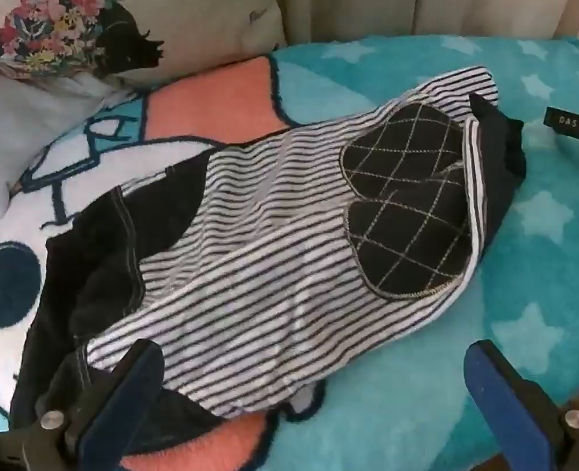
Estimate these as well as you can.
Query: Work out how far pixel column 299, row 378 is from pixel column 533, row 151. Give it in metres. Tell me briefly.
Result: It's about 0.301 m.
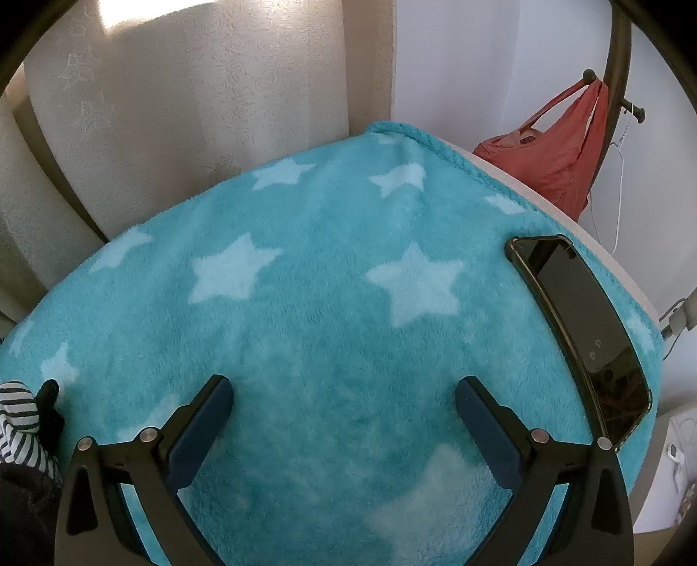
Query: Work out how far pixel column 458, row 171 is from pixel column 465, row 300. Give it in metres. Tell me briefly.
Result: It's about 0.147 m.
